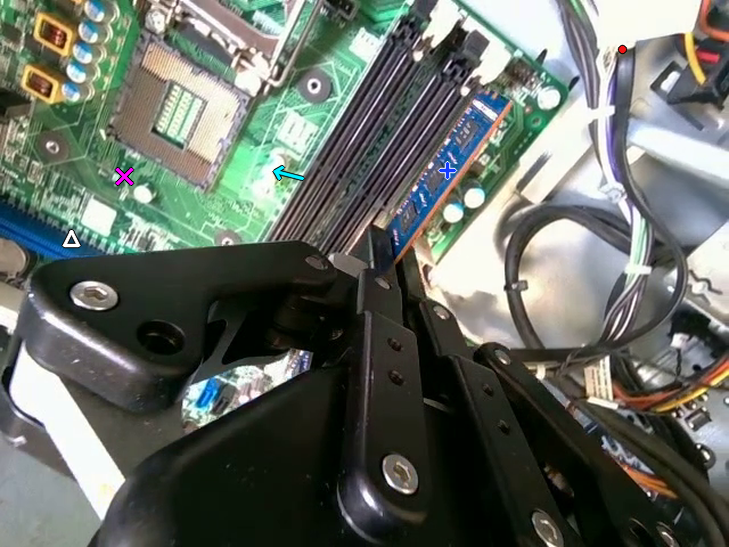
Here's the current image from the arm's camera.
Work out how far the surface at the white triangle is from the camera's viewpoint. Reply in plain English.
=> It's roughly 7.6 in from the lens.
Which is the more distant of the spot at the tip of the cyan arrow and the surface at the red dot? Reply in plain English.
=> I think the spot at the tip of the cyan arrow.
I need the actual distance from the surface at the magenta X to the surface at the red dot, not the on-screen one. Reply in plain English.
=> Just about 7.4 in.
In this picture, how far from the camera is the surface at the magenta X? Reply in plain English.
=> 7.1 in or so.
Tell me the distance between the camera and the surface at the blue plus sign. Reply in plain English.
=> The camera is 6.3 in from the surface at the blue plus sign.
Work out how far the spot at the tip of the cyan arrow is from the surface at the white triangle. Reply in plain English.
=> That's roughly 3.8 in.
